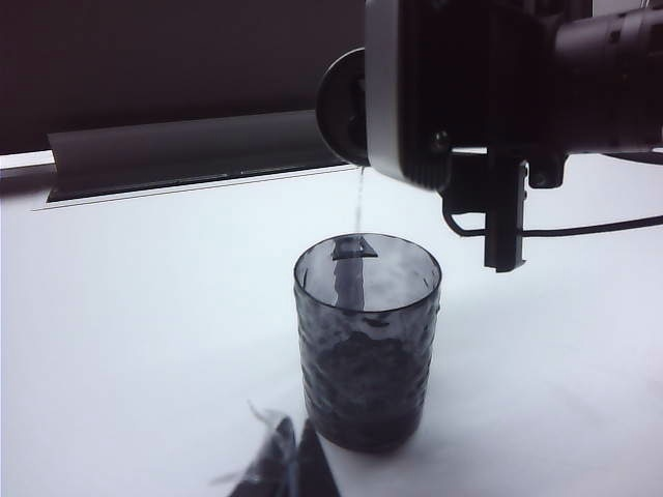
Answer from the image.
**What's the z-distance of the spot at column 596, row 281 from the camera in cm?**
40.0 centimetres

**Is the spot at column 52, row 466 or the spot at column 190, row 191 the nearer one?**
The spot at column 52, row 466

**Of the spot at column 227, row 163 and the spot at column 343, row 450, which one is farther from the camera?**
The spot at column 227, row 163

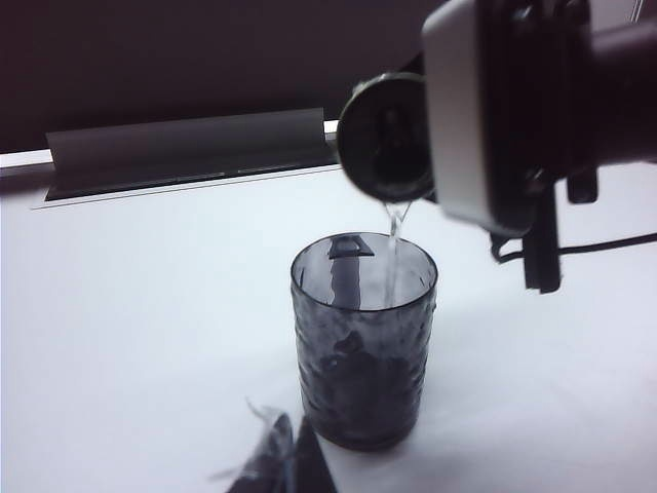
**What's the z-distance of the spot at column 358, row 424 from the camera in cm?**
25.0 centimetres

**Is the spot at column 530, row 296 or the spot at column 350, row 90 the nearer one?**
The spot at column 530, row 296

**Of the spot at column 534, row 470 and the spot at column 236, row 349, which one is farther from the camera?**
The spot at column 236, row 349

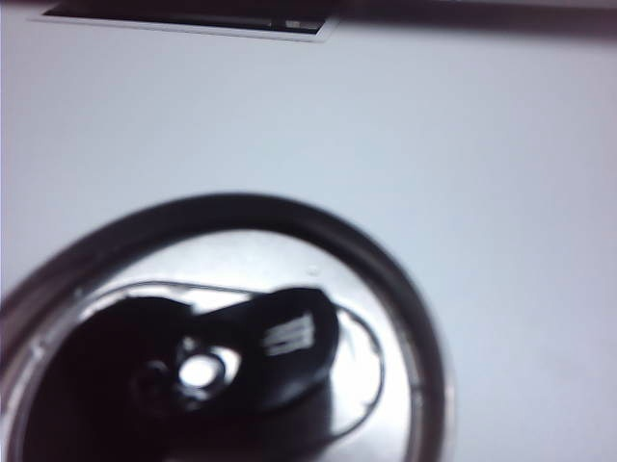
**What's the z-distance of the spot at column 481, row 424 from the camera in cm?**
17.7 centimetres

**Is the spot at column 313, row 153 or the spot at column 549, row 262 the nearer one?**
The spot at column 549, row 262

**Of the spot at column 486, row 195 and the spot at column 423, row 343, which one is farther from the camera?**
The spot at column 486, row 195

